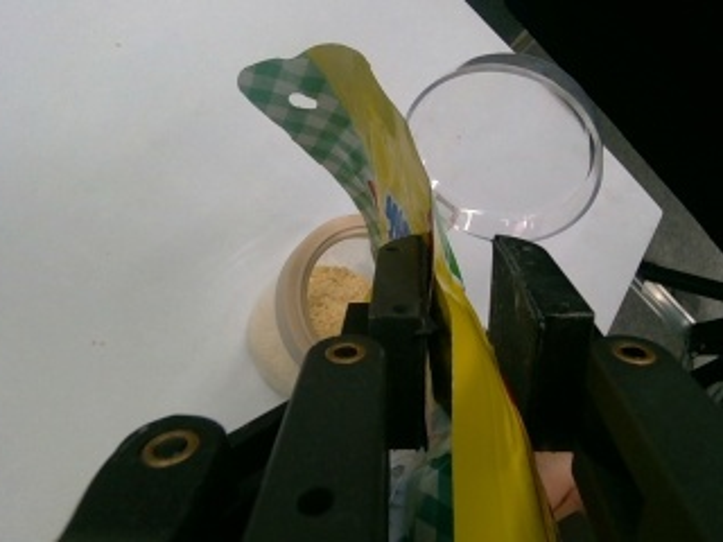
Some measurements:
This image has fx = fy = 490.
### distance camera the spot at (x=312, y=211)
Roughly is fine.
12 in

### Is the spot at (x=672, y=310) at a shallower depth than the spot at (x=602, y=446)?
no

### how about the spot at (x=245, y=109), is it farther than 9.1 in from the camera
yes

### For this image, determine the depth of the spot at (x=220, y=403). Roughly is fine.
10 in

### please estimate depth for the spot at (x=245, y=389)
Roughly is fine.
11 in

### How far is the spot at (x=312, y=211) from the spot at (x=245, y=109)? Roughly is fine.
3 in

